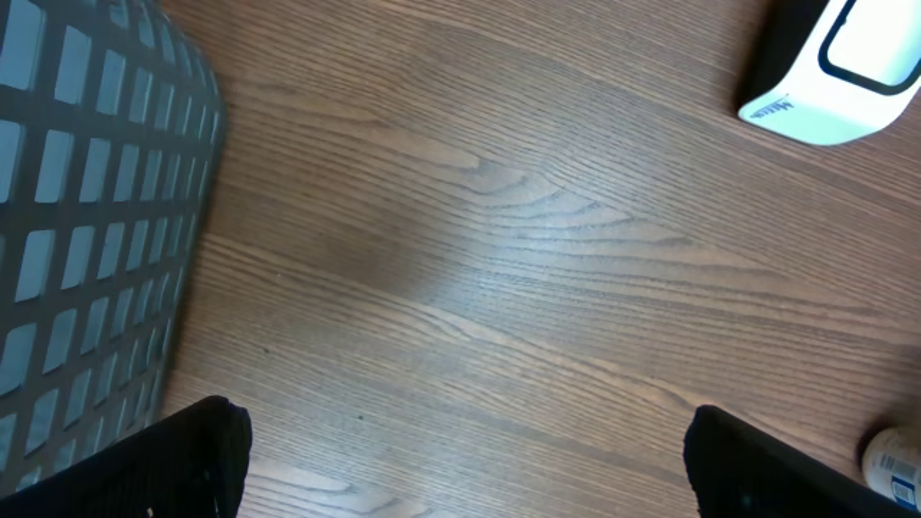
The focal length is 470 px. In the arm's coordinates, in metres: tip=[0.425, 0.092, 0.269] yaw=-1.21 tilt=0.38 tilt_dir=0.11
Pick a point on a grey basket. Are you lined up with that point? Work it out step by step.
Grey basket: pixel (112, 115)
Going straight down, the gripper lands at: (427, 271)
Offset right in the image ~ -0.131 m
Offset up in the image ~ 0.083 m
Image right, in the arm's axes = (cos(yaw), sin(yaw)) = (cos(-1.21), sin(-1.21)) = (0.353, -0.936)
Image up, in the arm's axes = (-sin(yaw), cos(yaw)) = (0.936, 0.353)
Move = offset right * image right + offset up * image up = -0.131 * (0.353, -0.936) + 0.083 * (0.936, 0.353) = (0.031, 0.152) m
Goal = tip + move = (0.425, 0.092) + (0.031, 0.152) = (0.456, 0.244) m
Distance to move = sqrt(0.031**2 + 0.152**2) = 0.155 m
Lined up (within 0.02 m)? 0.155 >= 0.02, so no
